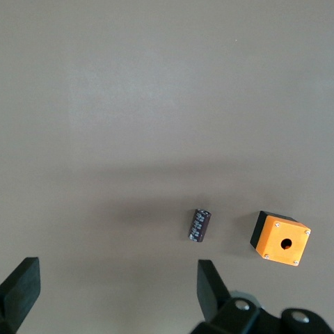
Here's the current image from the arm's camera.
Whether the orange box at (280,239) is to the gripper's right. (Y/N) Y
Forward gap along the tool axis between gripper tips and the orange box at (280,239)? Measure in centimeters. 32.5 centimeters
